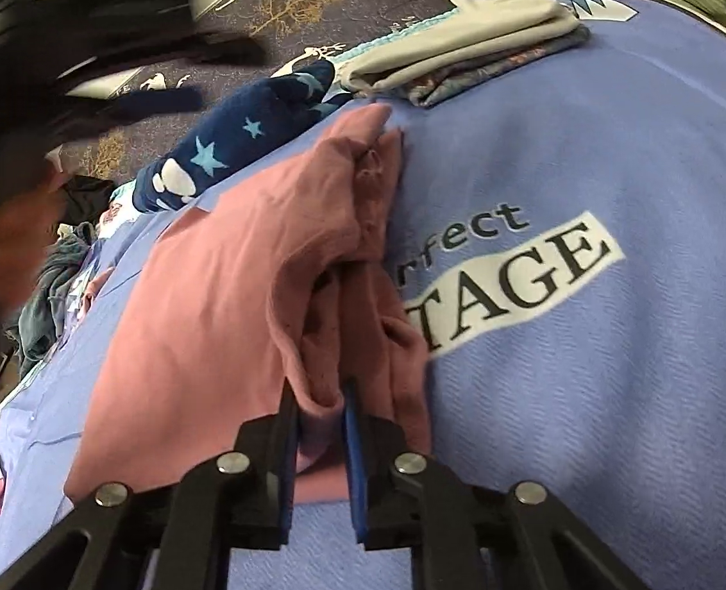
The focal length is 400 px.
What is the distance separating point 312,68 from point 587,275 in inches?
19.28

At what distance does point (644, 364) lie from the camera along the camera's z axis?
9.9 cm

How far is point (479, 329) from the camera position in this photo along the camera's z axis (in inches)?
5.58

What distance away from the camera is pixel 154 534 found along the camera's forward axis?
62mm

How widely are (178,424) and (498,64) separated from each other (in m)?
0.347

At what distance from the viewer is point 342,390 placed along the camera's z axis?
0.398 ft

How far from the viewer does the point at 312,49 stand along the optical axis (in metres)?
0.888

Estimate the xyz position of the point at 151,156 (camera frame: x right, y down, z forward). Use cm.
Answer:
(-69.5, -46.4, 112.1)

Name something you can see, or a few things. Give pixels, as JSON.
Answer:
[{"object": "pink garment", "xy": [219, 297]}]

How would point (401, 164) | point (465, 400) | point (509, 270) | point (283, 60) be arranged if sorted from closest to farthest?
point (465, 400)
point (509, 270)
point (401, 164)
point (283, 60)

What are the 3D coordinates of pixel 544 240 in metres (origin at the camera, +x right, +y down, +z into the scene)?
(0.077, -0.022, 0.152)

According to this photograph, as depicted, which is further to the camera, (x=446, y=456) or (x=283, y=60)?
(x=283, y=60)

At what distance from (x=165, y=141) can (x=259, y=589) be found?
1.312 metres

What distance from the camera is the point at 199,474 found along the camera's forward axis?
0.237 ft

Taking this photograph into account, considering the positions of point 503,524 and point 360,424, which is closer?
point 503,524

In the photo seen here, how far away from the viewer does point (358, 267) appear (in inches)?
6.60

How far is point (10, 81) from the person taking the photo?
72mm

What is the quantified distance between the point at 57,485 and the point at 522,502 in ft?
0.979
